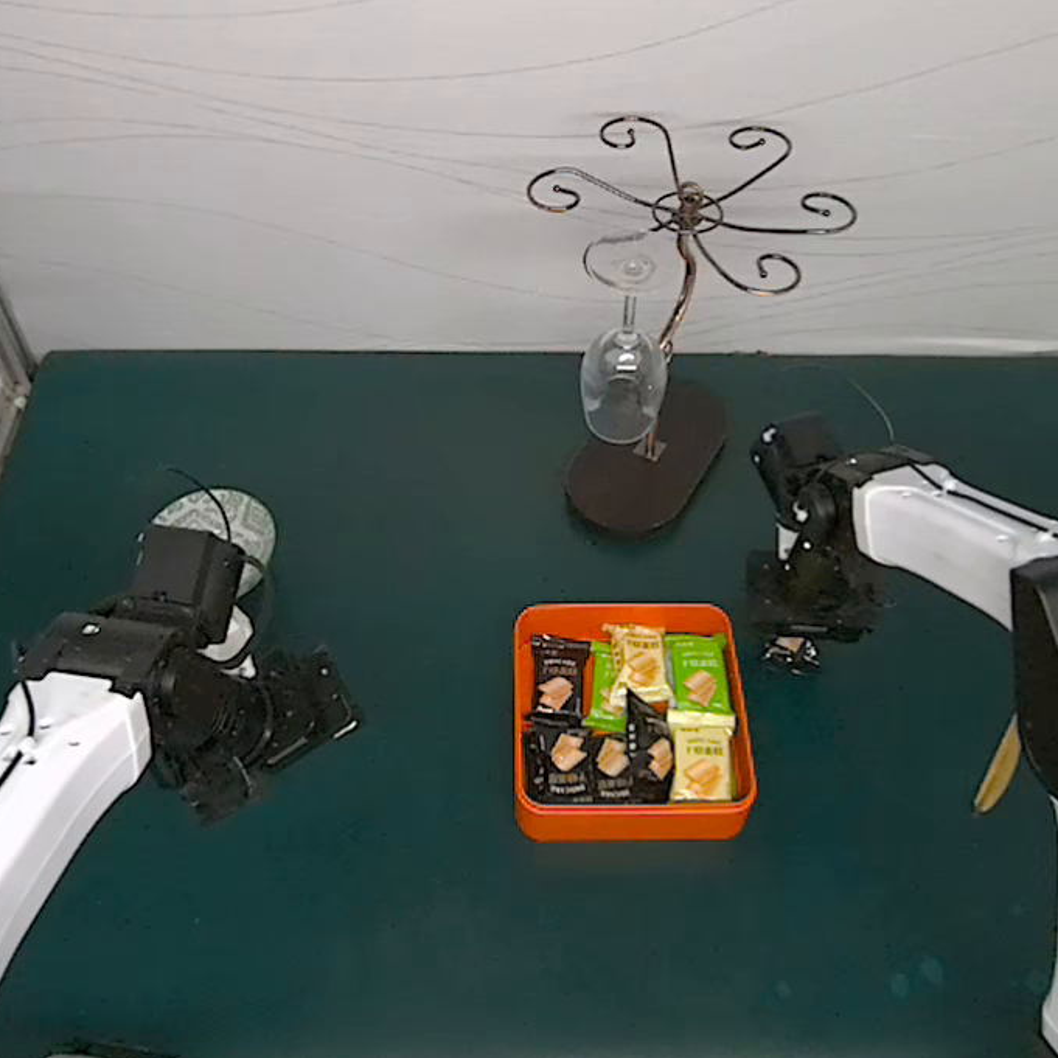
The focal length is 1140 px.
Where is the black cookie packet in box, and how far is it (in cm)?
(560, 757), 90.7 cm
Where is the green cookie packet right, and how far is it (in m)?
(696, 665), 0.967 m
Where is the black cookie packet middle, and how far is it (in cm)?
(648, 723), 92.1 cm
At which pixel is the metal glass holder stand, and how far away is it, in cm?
(695, 421), 111.2 cm
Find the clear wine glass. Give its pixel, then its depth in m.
(619, 384), 0.947 m
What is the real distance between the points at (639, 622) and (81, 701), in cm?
54.1
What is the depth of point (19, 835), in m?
0.486
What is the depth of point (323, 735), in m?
0.750
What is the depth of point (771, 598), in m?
0.930
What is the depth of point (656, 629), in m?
0.993
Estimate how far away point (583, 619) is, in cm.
98.8
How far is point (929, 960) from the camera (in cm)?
84.1
